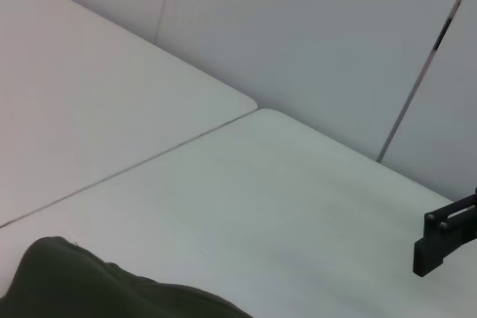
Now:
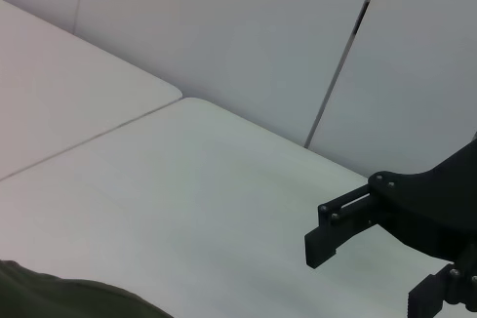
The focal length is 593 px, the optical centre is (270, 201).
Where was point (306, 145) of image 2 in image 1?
[379, 160]
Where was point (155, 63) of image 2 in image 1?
[232, 75]
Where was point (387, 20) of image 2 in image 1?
[472, 36]
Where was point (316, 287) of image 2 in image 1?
[398, 304]
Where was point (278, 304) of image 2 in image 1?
out of view
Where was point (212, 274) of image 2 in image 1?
[296, 285]
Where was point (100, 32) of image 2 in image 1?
[180, 43]
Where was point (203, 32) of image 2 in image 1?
[281, 45]
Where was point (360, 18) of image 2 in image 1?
[443, 32]
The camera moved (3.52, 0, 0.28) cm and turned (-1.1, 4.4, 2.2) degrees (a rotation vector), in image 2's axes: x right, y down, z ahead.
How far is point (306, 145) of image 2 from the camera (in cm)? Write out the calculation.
Same point in image 1: (379, 160)
Lens distortion: small
Without the rotation = (379, 160) rotated by (1.1, -4.4, -2.2) degrees = (331, 146)
Disparity in x = 331 - 306 = 25 px
Pixels from centre = 331 - 270 = 61 px
Depth = (focal length · move right - pixels from centre · move ahead) / disparity = (593 · 3.52 - 61 · 0.28) / 25 = (2087.36 - 17.08) / 25 = 2070.28 / 25 = 82.8 cm
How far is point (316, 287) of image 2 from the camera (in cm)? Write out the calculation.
Same point in image 1: (398, 304)
Lens distortion: small
Without the rotation = (398, 304) rotated by (1.1, -4.4, -2.2) degrees = (354, 287)
Disparity in x = 354 - 316 = 38 px
Pixels from centre = 354 - 270 = 84 px
Depth = (focal length · move right - pixels from centre · move ahead) / disparity = (593 · 3.52 - 84 · 0.28) / 38 = (2087.36 - 23.52) / 38 = 2063.84 / 38 = 54.3 cm
